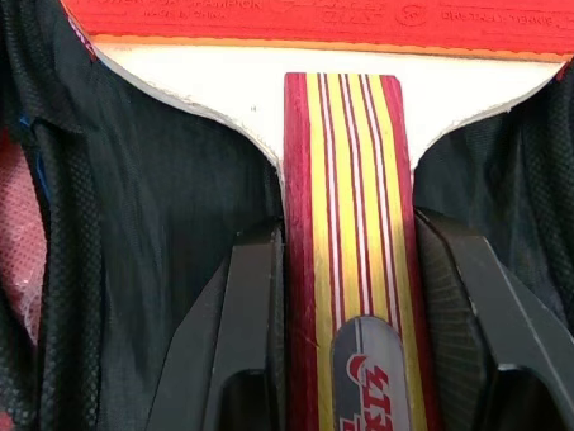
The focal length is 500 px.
- pixel x=224, y=322 z-depth: 6.7 cm
- pixel x=471, y=71 vs pixel x=449, y=393 farther: pixel x=471, y=71
- 3D dist pixel x=248, y=339 to pixel x=513, y=427: 3.5 cm
- pixel x=513, y=427 depth (from camera): 6.3 cm
